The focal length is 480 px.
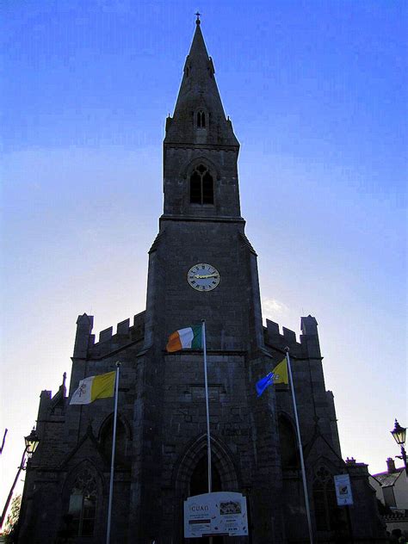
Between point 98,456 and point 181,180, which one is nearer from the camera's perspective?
point 98,456

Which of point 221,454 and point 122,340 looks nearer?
point 221,454

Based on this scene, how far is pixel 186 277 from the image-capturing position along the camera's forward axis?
1043 inches

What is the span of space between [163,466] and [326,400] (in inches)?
354

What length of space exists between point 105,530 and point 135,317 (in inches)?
426

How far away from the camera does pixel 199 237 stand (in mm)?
28266

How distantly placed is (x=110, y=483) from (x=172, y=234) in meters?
14.1

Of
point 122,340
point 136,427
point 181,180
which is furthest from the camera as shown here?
point 181,180

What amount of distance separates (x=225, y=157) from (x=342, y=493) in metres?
21.6

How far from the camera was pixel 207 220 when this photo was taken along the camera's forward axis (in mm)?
28969

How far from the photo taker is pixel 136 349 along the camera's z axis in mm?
25141

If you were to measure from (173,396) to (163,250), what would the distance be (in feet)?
28.0

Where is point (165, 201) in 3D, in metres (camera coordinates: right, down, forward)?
(-2.39, -4.37, 29.66)

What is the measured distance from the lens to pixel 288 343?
26.2 metres

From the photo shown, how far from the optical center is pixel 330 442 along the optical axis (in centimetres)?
2280

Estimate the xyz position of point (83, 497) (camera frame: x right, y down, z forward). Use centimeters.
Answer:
(-511, 961, 2025)

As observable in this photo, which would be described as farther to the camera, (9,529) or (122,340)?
(9,529)

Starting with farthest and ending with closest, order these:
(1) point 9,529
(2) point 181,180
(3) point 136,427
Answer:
1. (1) point 9,529
2. (2) point 181,180
3. (3) point 136,427

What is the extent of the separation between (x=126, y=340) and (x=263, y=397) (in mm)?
8322

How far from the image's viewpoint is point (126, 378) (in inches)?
953

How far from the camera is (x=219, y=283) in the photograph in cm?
2644

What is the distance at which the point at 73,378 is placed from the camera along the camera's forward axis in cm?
2388

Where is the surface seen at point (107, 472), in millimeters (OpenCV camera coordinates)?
(-4201, 8683, 20656)
